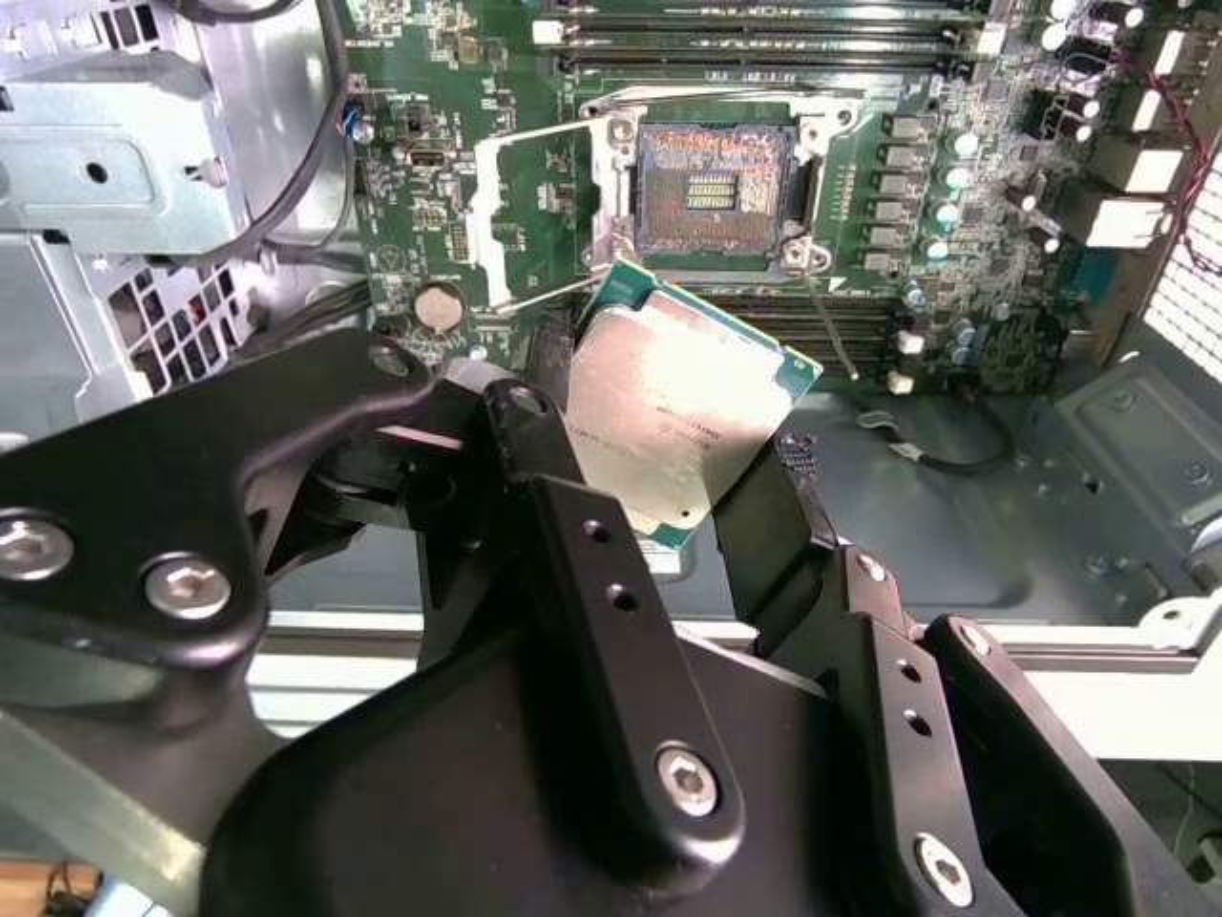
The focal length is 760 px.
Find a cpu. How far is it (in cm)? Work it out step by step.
Location: (674, 413)
Edges: (571, 357), (752, 461)
Size in the image = √((752 - 571)² + (461 - 357)²) = 209 px
Real size ≈ 4.2 cm
Depth = focal length · real size / size in the image = 760 · 4.2 / 209 = 15.3 cm
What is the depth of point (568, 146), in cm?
28.9
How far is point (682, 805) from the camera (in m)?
0.061
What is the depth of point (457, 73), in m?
0.275
